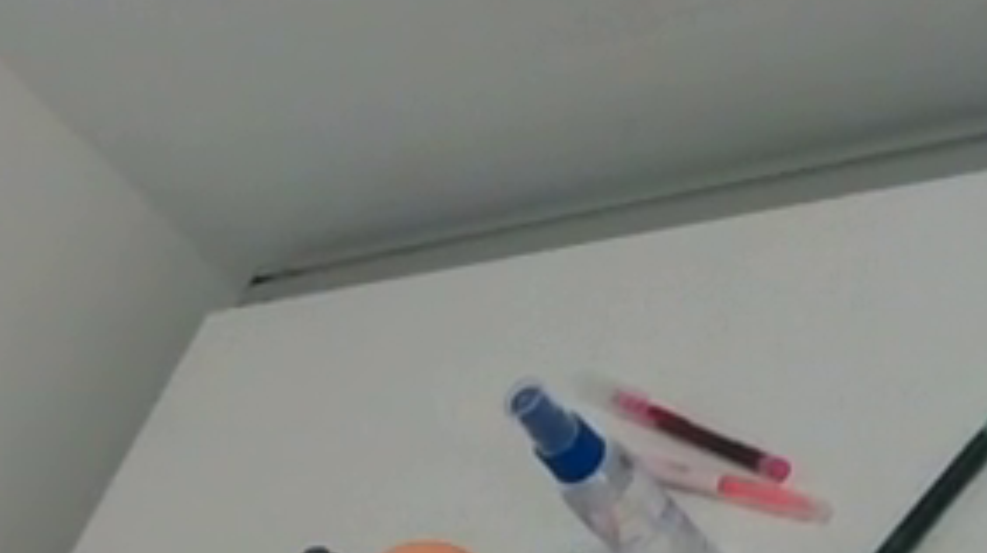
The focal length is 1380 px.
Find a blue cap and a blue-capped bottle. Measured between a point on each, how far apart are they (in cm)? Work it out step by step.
Blue cap: at (572, 449), depth ~ 50.2 cm
Blue-capped bottle: at (617, 502), depth ~ 51.4 cm
Offset in the image plane ~ 2.7 cm
Depth offset = 51.4 - 50.2 = 1.2 cm
Straight-line distance = sqrt(offset in the image plane**2 + depth offset**2) = sqrt(2.7**2 + 1.2**2) = 3.0 cm
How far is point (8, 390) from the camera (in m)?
0.970
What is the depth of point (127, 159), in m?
1.030
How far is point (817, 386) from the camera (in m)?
0.594
